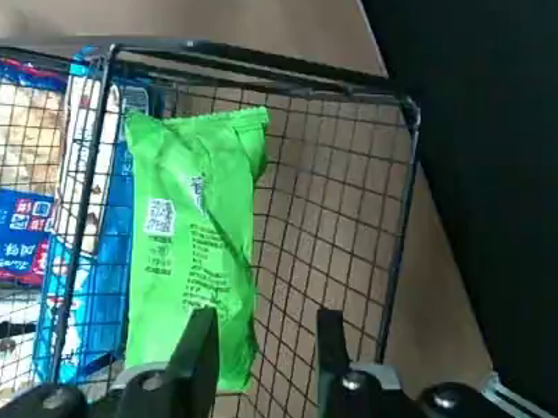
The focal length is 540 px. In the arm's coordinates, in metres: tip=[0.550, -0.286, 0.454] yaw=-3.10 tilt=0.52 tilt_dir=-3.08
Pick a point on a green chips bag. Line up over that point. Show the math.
Green chips bag: pixel (195, 239)
Where the gripper would land: (241, 307)
Error right in the image ~ -0.011 m
Error up in the image ~ 0.021 m
Image right, in the arm's axes = (cos(yaw), sin(yaw)) = (cos(-3.10), sin(-3.10)) = (-0.999, -0.042)
Image up, in the arm's axes = (-sin(yaw), cos(yaw)) = (0.042, -0.999)
Move = error right * image right + error up * image up = -0.011 * (-0.999, -0.042) + 0.021 * (0.042, -0.999) = (0.012, -0.021) m
New position = tip + move = (0.550, -0.286) + (0.012, -0.021) = (0.562, -0.307) m
Length of the move = sqrt(0.012**2 + (-0.021)**2) = 0.024 m
Lined up before moving (within 0.02 m)? 0.024 >= 0.02, so no
